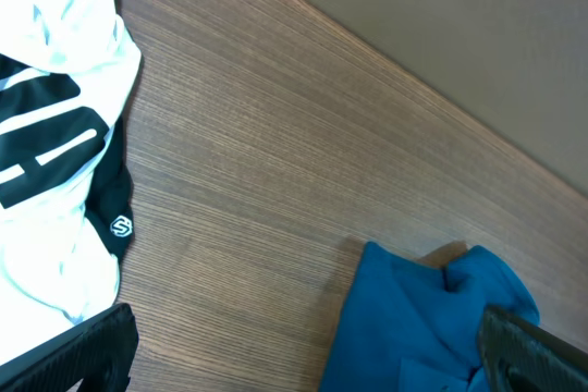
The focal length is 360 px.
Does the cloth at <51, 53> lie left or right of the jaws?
For the cloth at <51, 53>, it's left.

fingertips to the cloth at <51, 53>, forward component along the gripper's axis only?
8.1 inches from the fingertips.

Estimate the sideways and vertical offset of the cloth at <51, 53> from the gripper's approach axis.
Shift 7.5 inches left and 2.1 inches up.

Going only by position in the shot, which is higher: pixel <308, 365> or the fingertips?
In the shot, the fingertips appear higher than pixel <308, 365>.

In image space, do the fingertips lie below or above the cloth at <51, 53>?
The fingertips appear below the cloth at <51, 53> in the photo.

